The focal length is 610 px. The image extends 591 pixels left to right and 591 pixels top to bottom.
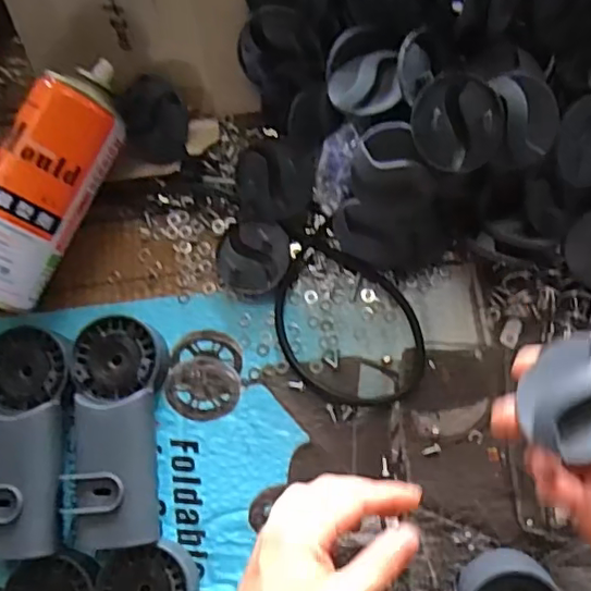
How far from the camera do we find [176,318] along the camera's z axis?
1.577ft

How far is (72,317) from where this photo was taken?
0.48 m

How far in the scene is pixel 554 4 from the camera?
1.332 feet

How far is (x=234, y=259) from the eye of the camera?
46.4cm

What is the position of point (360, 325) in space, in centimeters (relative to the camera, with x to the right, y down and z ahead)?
(5.0, 2.4, 45.5)

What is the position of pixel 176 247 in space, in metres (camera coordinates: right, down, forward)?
(-0.090, -0.035, 0.491)

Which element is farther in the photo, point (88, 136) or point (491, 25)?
point (88, 136)

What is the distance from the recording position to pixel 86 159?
45.5 centimetres

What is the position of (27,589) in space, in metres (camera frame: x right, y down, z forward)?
(-0.188, 0.208, 0.432)

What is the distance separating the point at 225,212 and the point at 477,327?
21.2 cm

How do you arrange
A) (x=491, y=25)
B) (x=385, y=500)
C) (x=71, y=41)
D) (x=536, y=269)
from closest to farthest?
(x=385, y=500)
(x=491, y=25)
(x=536, y=269)
(x=71, y=41)

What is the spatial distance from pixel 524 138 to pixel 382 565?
0.27 meters

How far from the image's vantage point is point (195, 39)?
46.7cm

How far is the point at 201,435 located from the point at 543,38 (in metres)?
0.36

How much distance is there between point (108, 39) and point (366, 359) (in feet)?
0.97

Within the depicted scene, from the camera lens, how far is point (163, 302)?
0.49m

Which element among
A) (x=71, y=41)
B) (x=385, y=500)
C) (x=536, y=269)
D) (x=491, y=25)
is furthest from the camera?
(x=71, y=41)

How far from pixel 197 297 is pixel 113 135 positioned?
12.8cm

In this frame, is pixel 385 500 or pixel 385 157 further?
pixel 385 157

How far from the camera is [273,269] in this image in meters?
0.46

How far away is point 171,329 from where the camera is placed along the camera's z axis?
1.573 ft

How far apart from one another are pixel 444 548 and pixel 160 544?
202 millimetres
